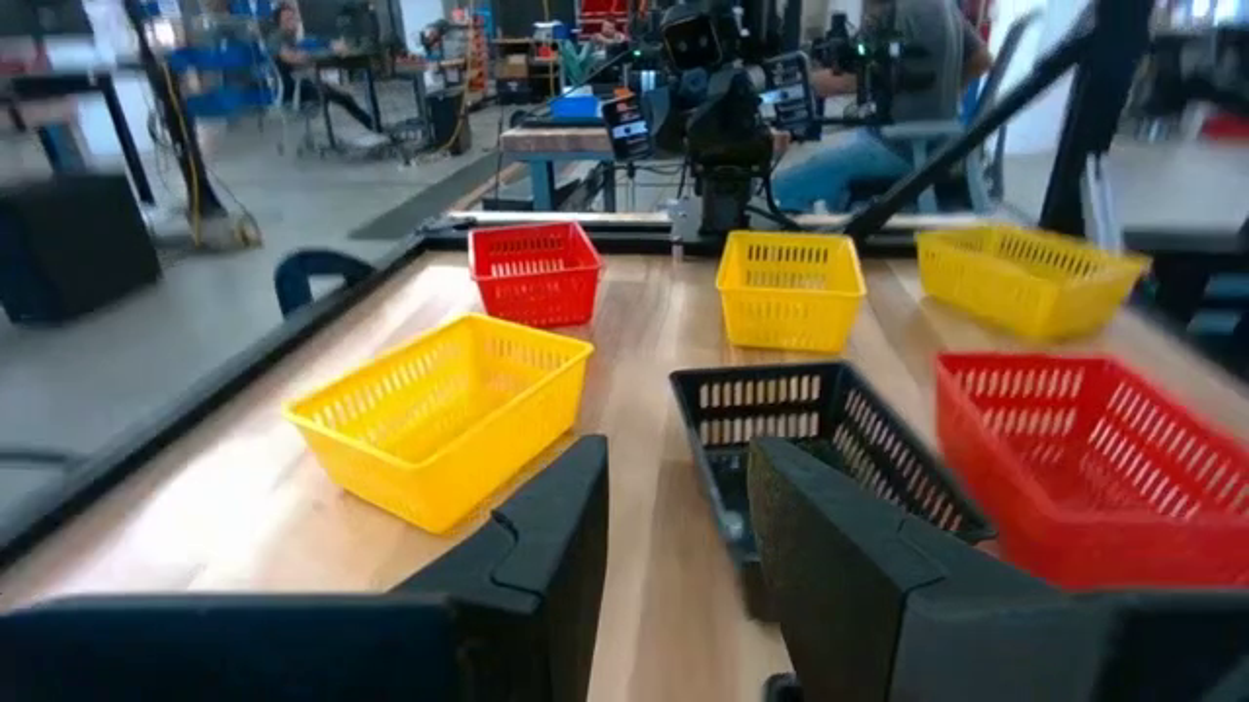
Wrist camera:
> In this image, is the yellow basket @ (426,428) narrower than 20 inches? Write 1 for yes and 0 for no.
1
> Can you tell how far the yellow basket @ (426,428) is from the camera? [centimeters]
42.7 centimeters
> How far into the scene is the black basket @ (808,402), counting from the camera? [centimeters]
39.5 centimeters
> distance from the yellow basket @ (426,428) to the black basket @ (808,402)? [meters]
0.252 meters
